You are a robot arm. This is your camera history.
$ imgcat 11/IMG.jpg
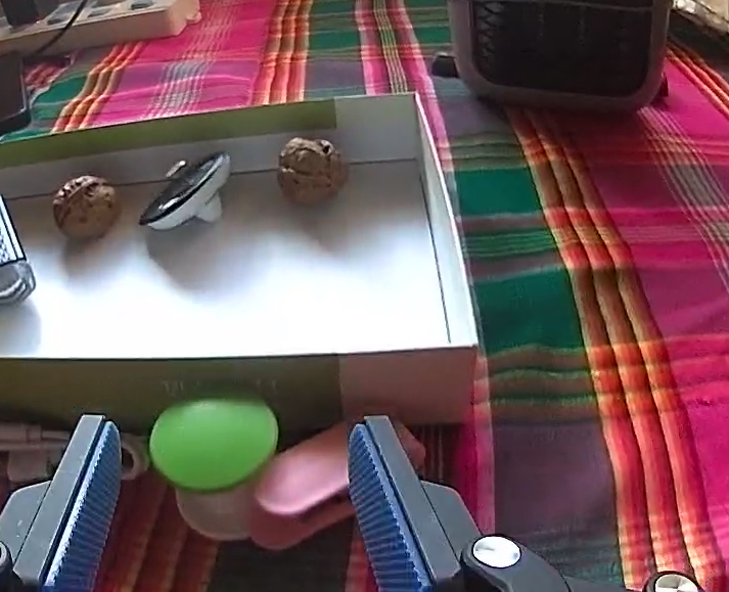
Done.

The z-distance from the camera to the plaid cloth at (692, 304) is 0.220 m.
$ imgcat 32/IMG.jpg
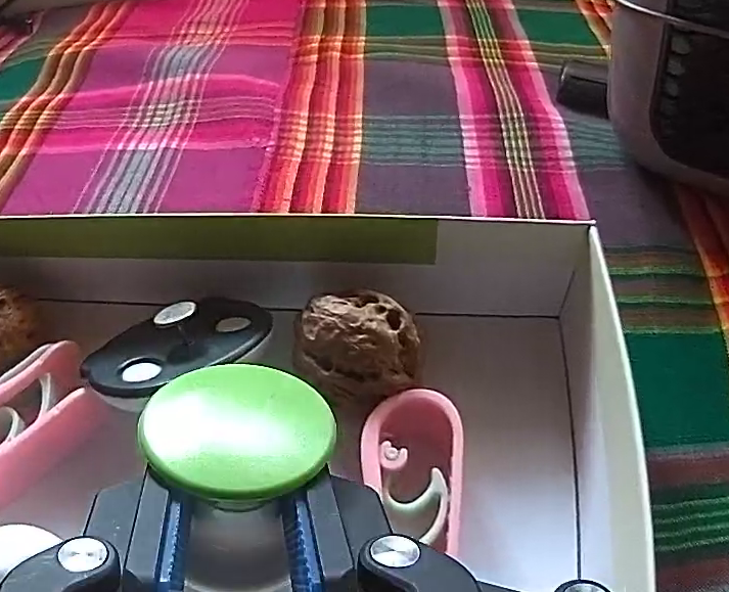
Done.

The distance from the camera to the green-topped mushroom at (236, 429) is 0.102 m.
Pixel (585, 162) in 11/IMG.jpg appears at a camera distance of 0.290 m.
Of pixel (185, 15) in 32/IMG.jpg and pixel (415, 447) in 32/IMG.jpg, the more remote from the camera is pixel (185, 15) in 32/IMG.jpg.
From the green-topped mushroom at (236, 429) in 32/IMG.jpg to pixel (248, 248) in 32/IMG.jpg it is 0.062 m.
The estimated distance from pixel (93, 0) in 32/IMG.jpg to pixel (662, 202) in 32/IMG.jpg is 0.321 m.
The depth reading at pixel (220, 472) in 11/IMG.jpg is 0.148 m.
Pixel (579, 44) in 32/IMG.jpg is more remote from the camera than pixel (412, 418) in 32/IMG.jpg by 0.135 m.
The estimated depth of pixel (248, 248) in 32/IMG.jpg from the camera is 0.153 m.
